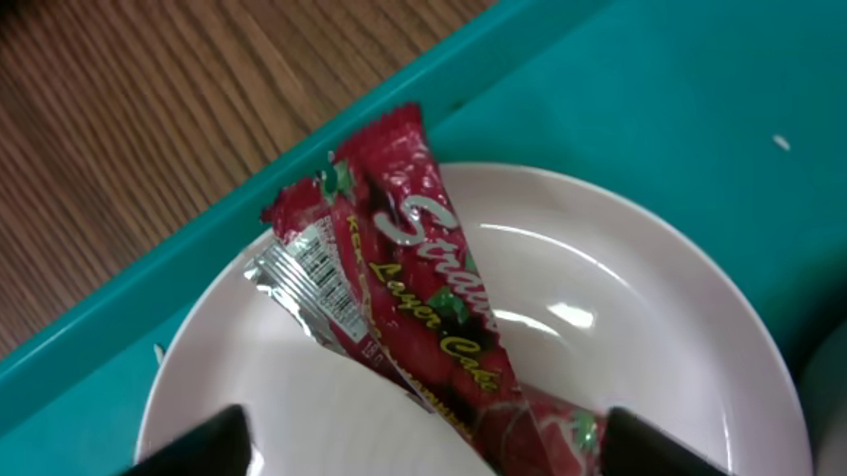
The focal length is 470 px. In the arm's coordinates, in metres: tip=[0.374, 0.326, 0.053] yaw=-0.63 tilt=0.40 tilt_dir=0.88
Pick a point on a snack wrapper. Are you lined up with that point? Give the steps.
Snack wrapper: pixel (428, 334)
Where the gripper would land: (421, 414)
Offset right in the picture ~ 0.001 m
Offset up in the picture ~ 0.018 m
Picture right, in the arm's axes = (cos(yaw), sin(yaw)) = (cos(-0.63), sin(-0.63)) = (0.808, -0.589)
Picture up, in the arm's axes = (-sin(yaw), cos(yaw)) = (0.589, 0.808)
Move = offset right * picture right + offset up * picture up = 0.001 * (0.808, -0.589) + 0.018 * (0.589, 0.808) = (0.011, 0.014) m
New position = tip + move = (0.374, 0.326) + (0.011, 0.014) = (0.385, 0.340) m
Distance to move = sqrt(0.011**2 + 0.014**2) = 0.018 m
Lined up (within 0.02 m)? 0.018 < 0.02, so yes
